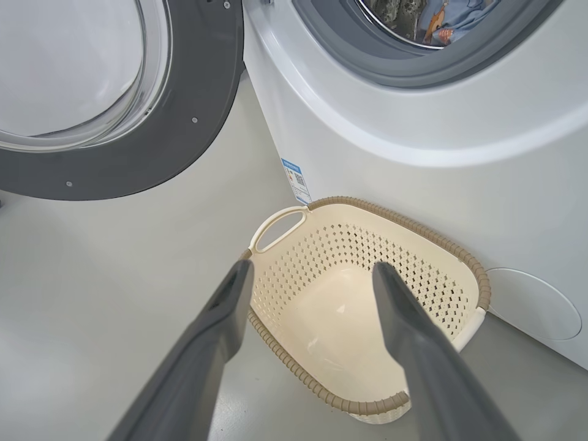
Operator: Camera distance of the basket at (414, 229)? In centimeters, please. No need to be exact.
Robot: 36cm
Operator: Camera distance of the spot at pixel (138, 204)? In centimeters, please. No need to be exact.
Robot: 91cm
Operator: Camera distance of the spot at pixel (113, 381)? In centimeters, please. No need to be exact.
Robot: 47cm
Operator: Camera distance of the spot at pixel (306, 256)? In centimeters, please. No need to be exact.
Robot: 48cm
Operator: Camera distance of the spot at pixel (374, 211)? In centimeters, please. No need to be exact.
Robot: 40cm
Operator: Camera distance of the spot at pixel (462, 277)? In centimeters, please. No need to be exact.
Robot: 32cm
